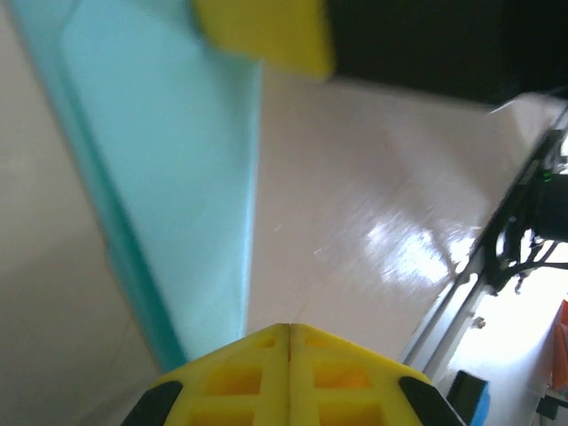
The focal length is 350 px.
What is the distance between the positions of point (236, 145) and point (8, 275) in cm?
6.2

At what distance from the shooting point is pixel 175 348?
99 mm

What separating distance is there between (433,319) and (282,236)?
15.7 centimetres

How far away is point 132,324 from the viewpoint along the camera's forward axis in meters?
0.09

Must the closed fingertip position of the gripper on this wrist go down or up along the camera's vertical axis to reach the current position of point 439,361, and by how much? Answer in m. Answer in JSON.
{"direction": "down", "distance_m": 0.069}

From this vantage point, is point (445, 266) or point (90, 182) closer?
point (90, 182)

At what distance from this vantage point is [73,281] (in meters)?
0.08

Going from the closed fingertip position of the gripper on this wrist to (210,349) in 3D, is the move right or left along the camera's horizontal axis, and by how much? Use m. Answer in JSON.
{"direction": "left", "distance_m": 0.024}

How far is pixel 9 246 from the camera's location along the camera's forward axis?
6.9cm

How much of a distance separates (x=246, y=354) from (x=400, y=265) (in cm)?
12.9

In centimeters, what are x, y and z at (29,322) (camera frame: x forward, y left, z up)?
(7.3, 5.4, -2.3)

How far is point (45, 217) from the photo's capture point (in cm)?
7.2

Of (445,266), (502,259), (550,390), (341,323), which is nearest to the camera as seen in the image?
(341,323)

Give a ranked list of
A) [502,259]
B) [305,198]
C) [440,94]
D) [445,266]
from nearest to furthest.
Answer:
[440,94], [305,198], [445,266], [502,259]

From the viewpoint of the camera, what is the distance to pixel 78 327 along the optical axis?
80 millimetres

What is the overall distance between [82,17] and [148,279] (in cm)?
6.1

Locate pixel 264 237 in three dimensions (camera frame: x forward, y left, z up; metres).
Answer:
(0.115, 0.007, -0.008)

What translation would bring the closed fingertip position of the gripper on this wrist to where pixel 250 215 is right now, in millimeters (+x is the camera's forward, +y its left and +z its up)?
(16, 12, 34)

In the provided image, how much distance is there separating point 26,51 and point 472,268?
28.5cm

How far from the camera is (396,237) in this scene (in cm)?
17.5

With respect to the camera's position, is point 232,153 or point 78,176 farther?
point 232,153

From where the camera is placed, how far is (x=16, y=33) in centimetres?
6.5

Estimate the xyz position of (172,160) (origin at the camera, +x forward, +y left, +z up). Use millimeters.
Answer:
(89, 29, 13)

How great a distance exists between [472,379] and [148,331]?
0.840ft

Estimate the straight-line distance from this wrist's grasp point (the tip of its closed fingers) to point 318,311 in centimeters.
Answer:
4.9

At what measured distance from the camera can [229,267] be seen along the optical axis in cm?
10.7

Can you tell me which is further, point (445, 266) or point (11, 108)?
point (445, 266)
